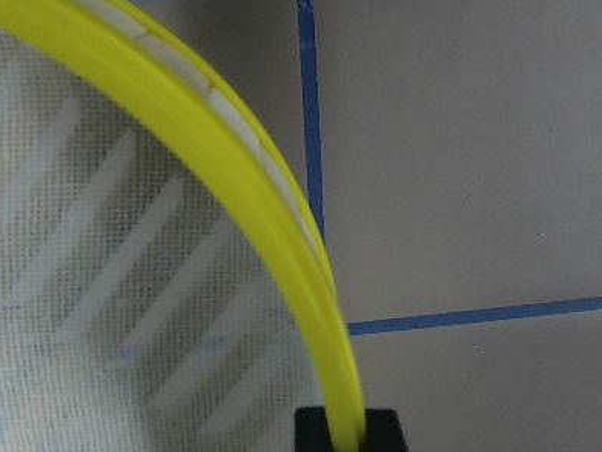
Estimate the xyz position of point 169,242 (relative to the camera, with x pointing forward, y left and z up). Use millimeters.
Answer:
(173, 32, -4)

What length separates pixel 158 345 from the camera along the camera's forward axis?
0.186 meters

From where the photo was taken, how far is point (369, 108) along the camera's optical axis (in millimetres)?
456

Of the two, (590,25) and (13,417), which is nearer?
(13,417)

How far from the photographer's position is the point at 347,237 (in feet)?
1.585

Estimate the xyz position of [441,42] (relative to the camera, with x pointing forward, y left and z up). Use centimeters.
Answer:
(44.6, -8.8, 11.5)

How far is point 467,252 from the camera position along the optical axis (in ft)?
1.626

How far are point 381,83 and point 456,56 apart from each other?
0.051m

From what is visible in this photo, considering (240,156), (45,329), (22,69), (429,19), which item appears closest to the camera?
(240,156)

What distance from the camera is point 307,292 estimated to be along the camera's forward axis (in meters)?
0.134

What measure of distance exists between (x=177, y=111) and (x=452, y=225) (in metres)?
0.389

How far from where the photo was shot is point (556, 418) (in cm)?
54.8

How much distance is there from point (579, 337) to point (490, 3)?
9.85 inches

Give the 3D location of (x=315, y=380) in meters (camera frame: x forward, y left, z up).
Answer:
(0.175, -0.004, -0.037)

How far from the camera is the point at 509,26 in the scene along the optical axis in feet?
1.467

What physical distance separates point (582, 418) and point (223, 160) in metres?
0.509

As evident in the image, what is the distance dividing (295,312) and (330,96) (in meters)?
0.330

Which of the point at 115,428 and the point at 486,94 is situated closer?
the point at 115,428

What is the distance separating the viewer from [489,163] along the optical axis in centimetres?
47.6

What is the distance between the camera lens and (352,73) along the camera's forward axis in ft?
1.467

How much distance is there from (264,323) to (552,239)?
0.372 metres

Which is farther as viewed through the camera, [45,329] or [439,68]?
[439,68]

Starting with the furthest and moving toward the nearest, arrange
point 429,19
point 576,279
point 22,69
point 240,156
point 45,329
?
point 576,279 → point 429,19 → point 45,329 → point 22,69 → point 240,156
